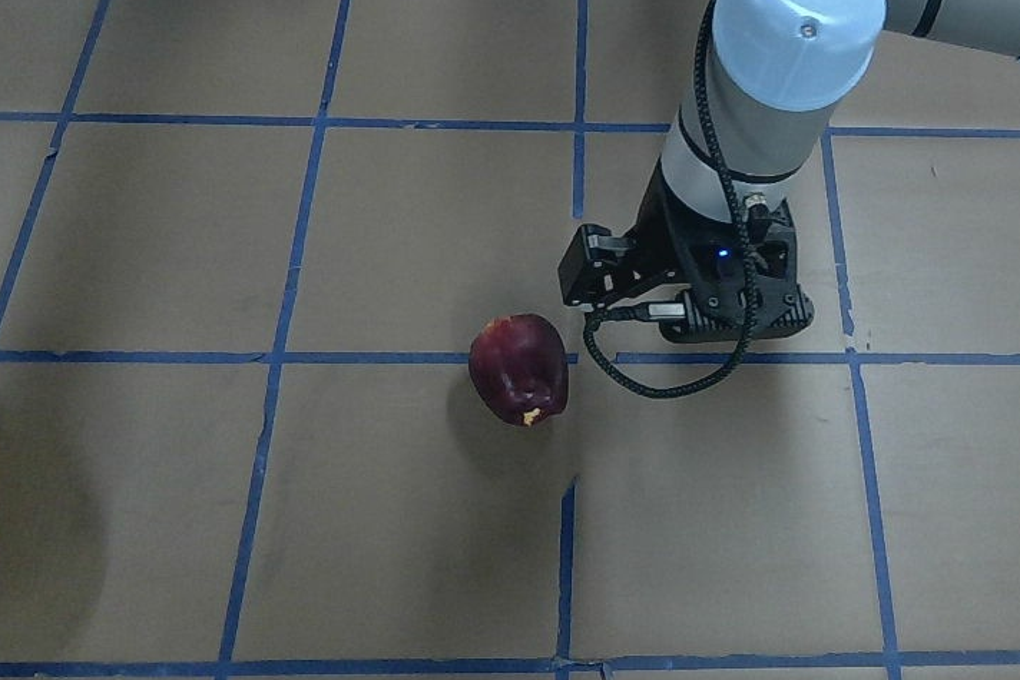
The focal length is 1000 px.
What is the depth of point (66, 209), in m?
0.902
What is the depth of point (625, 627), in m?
0.746
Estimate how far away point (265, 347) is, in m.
0.845
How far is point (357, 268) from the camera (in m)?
0.889
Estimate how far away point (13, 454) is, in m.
0.791
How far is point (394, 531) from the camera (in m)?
0.775
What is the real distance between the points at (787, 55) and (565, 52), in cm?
58.7
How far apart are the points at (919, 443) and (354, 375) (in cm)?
47.4
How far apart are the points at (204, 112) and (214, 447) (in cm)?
33.4
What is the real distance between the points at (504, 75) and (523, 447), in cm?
37.9
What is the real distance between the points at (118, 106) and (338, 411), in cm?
38.8
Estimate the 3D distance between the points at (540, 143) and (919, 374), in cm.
40.6
